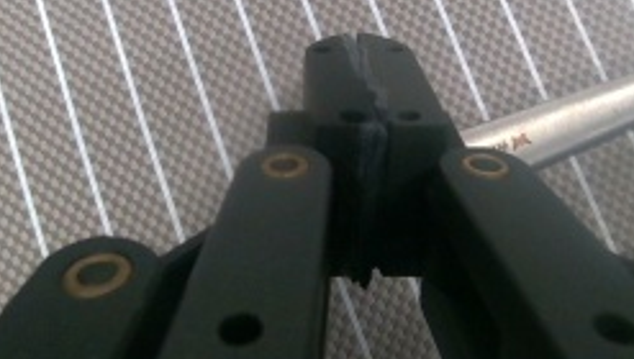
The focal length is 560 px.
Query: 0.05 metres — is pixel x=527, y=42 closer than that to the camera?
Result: no
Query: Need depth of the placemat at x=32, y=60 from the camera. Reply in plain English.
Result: Roughly 0.106 metres from the viewpoint.
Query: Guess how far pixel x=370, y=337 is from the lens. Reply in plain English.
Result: Its depth is about 0.103 metres.
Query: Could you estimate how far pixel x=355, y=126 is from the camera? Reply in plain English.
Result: Close to 0.078 metres.
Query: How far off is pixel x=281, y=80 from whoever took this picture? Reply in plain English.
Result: Pixel x=281, y=80 sits about 0.107 metres away.
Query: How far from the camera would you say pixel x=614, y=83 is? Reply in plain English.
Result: Roughly 0.108 metres from the viewpoint.
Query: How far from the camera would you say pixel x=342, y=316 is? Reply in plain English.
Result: About 0.103 metres.
